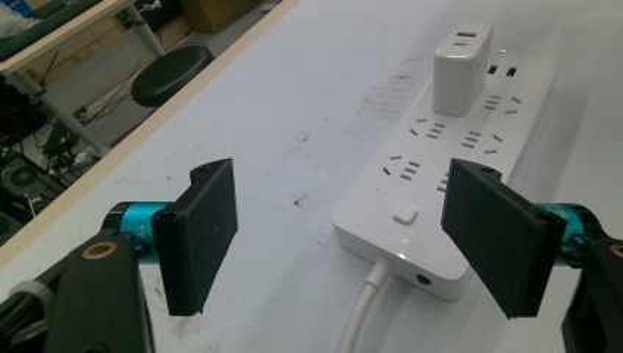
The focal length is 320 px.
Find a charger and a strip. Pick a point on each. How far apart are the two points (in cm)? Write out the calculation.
Charger: pixel (462, 69), depth: about 21.3 cm
Strip: pixel (443, 147), depth: about 22.3 cm
Gap in the image plane: about 5.2 cm
Depth gap = 22.3 - 21.3 = 1.0 cm
Distance = sqrt(gap in the image plane^2 + depth gap^2) = sqrt(5.2^2 + 1.0^2) = 5.3 cm
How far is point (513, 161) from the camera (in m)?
0.201
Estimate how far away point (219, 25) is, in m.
2.422
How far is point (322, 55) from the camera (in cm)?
41.1
